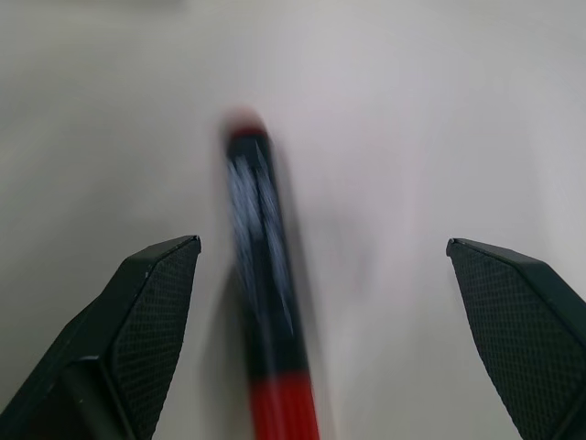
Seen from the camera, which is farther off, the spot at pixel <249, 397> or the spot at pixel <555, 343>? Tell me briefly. Farther: the spot at pixel <249, 397>
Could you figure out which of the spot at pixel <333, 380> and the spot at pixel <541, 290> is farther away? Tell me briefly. It's the spot at pixel <333, 380>.
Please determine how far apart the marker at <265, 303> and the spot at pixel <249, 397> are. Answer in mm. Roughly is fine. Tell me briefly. 28 millimetres or so.
